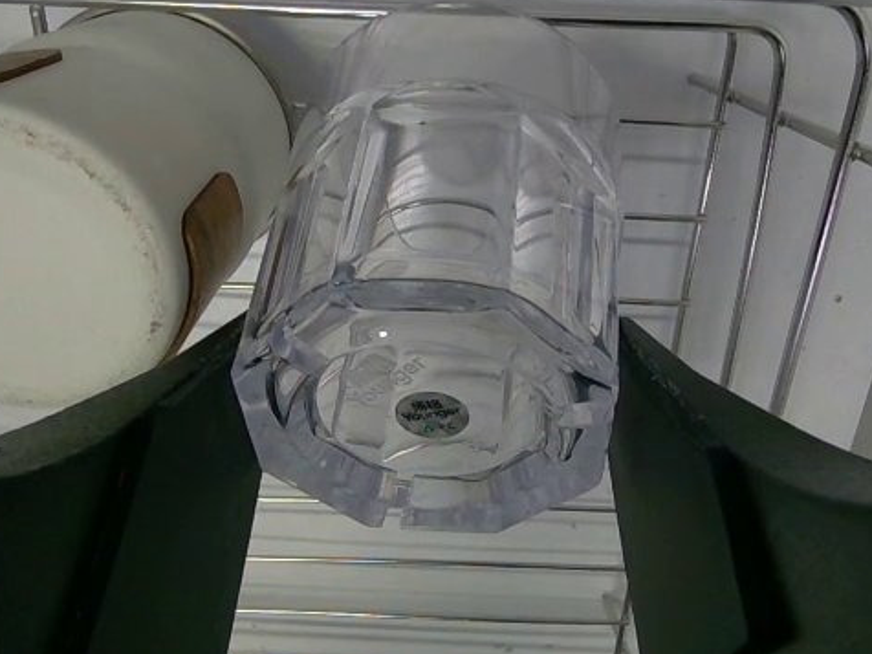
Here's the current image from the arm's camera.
Compared to the rack seen at x=475, y=605, which way vertically is the cup in the image, down or up?
Answer: up
Would getting the cup to the rack seen at x=475, y=605 involve moving it closer to the camera or farther from the camera?
Answer: farther
